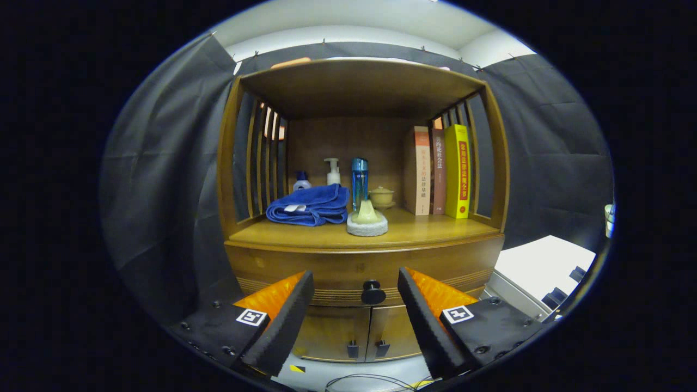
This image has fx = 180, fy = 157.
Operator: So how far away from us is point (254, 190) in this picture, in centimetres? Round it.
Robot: 39 centimetres
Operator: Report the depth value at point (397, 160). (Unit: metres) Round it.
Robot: 0.61 metres
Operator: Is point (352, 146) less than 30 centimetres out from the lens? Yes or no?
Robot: No
